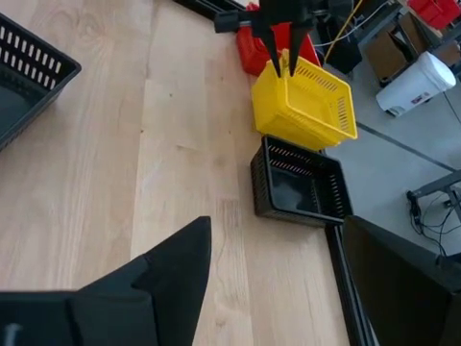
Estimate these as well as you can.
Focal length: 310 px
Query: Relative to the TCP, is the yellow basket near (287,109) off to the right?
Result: Yes.
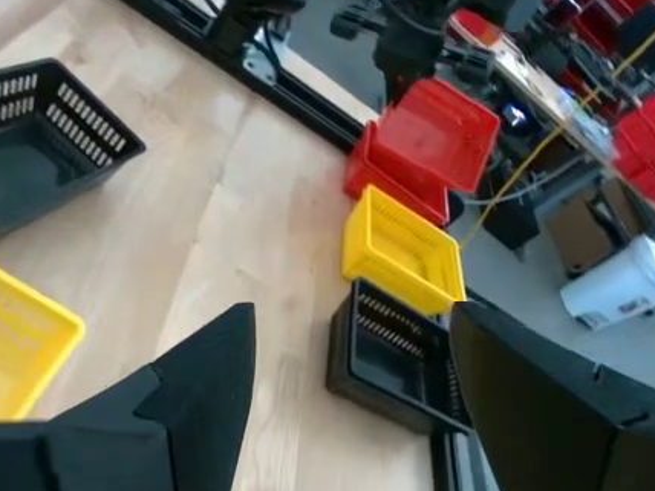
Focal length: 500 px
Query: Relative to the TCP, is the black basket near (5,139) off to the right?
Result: No.
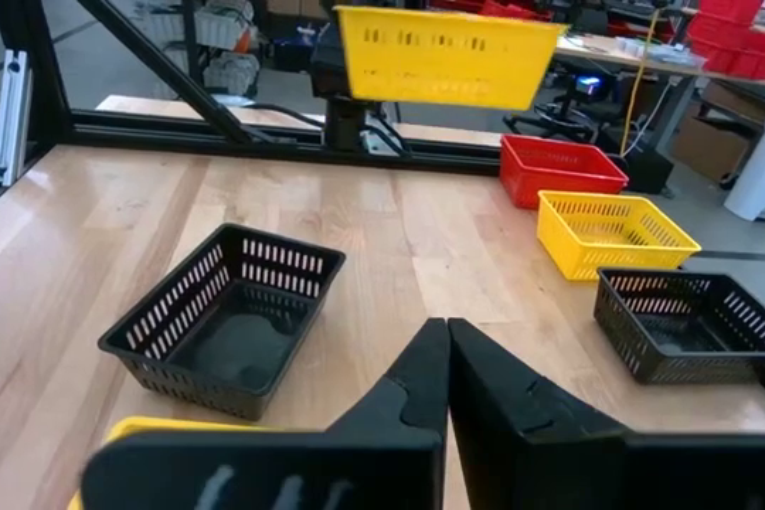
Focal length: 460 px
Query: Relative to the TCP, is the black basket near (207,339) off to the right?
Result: No.
